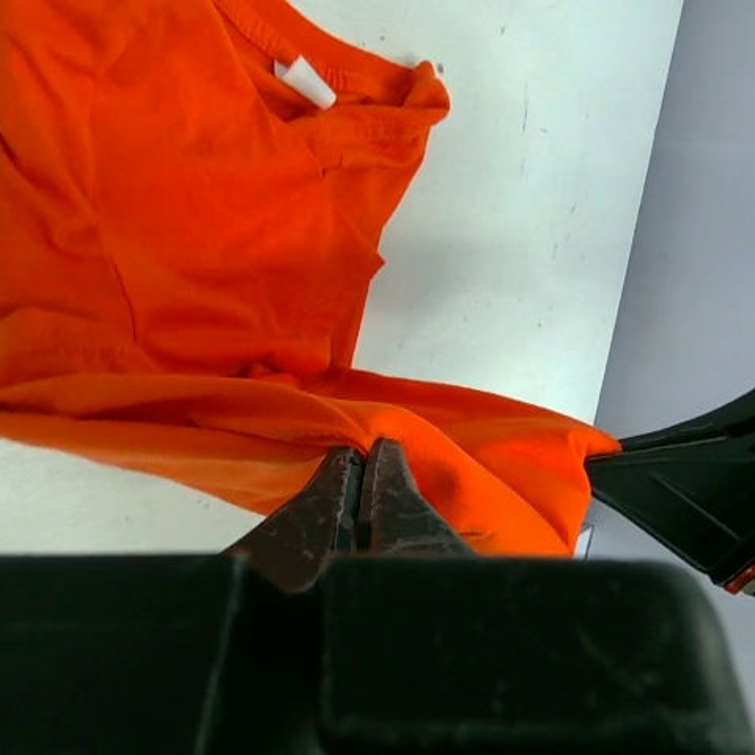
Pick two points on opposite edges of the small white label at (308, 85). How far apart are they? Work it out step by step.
True size ≈ 2.6 cm
Edges: (290, 67), (329, 106)
Size in pixels = √((329 − 290)² + (106 − 67)²) = 55 px
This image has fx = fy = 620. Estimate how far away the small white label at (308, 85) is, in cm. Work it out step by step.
Distance = focal length × true size / size in pixels = 620 × 2.6 / 55 = 29.3 cm
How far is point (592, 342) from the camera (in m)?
0.698
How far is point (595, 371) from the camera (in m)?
0.733
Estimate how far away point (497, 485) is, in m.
0.184
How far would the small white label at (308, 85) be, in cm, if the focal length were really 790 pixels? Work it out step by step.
Distance = focal length × true size / size in pixels = 790 × 2.6 / 55 = 37.3 cm
